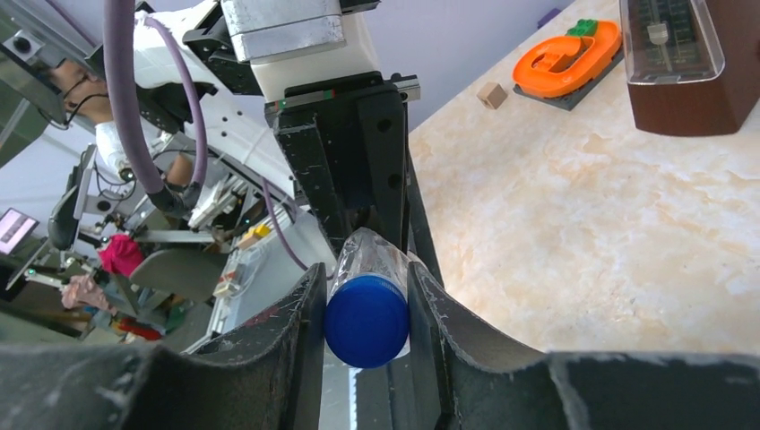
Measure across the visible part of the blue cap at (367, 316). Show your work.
Actual span ≈ 3.0 cm
Edge pixels: (367, 275), (367, 367)
Span in the image = 367 - 275 = 92 px
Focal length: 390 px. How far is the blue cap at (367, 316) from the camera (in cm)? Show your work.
Distance = focal length * actual span / span in the image = 390 * 3.0 / 92 = 12.7 cm
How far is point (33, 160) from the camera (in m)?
3.287
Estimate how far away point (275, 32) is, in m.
0.139
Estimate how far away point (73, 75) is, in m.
0.702
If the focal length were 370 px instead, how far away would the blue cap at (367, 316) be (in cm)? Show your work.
Distance = focal length * actual span / span in the image = 370 * 3.0 / 92 = 12.1 cm
